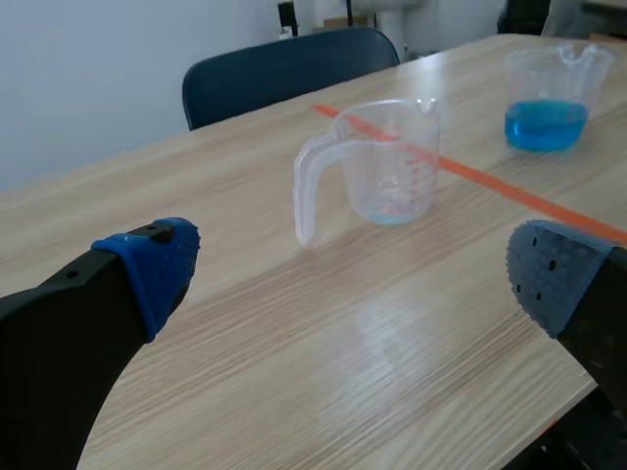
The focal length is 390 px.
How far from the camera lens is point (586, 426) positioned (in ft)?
0.66

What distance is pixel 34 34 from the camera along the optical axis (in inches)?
45.62

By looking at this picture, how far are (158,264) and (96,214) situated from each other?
0.41 m

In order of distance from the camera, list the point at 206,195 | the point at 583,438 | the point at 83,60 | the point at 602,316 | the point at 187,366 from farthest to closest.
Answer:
the point at 83,60 → the point at 206,195 → the point at 187,366 → the point at 583,438 → the point at 602,316

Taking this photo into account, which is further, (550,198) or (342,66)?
(342,66)

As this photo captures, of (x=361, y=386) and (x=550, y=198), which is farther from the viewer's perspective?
(x=550, y=198)

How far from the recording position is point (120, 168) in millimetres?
537

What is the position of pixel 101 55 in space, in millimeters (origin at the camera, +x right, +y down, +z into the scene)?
(-744, -645, 1316)

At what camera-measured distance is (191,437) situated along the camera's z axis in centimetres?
20.9

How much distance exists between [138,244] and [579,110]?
444 millimetres

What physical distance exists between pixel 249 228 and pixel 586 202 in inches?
11.90

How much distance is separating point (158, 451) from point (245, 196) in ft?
0.89

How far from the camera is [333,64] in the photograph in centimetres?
75.6

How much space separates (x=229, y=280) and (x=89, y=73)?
4.460 feet

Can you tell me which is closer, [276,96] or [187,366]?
[187,366]

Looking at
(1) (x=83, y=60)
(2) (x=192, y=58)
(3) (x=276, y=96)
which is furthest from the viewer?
(2) (x=192, y=58)

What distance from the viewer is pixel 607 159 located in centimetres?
38.3

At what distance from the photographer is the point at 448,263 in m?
0.29

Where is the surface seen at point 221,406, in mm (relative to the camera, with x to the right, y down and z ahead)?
(-55, 96, 222)

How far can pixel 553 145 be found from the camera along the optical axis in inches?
15.73

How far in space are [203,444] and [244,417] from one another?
0.081 feet

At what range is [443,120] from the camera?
51.3 cm

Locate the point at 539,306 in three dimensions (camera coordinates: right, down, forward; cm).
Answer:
(5.6, 1.6, 9.6)
